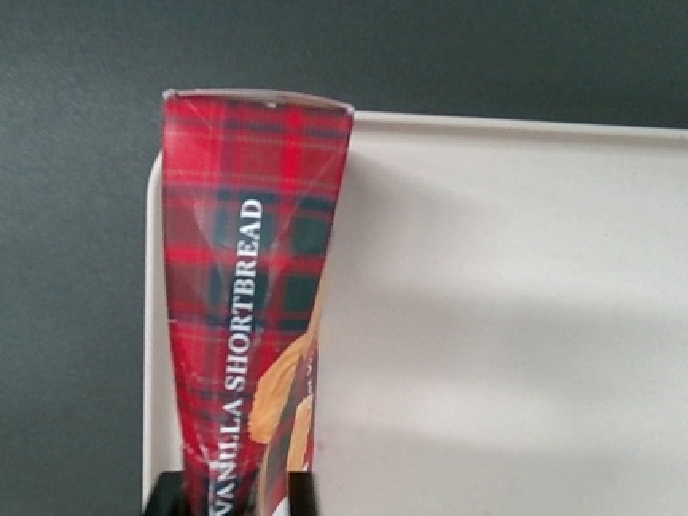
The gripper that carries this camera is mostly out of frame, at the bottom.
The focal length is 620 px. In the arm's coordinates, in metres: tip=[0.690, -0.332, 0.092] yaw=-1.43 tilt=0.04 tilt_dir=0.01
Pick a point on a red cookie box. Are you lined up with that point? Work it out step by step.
Red cookie box: pixel (249, 343)
Where the gripper would land: (231, 500)
Gap right in the picture: about 0.006 m
Gap up in the picture: about 0.048 m
Picture right, in the arm's axes = (cos(yaw), sin(yaw)) = (cos(-1.43), sin(-1.43)) = (0.140, -0.990)
Picture up, in the arm's axes = (-sin(yaw), cos(yaw)) = (0.990, 0.140)
Move = gap right * picture right + gap up * picture up = 0.006 * (0.140, -0.990) + 0.048 * (0.990, 0.140) = (0.048, 0.001) m
Target = tip + move = (0.690, -0.332) + (0.048, 0.001) = (0.738, -0.331) m
Distance to move = sqrt(0.048^2 + 0.001^2) = 0.048 m
Lined up (within 0.02 m)? 0.048 >= 0.02, so no
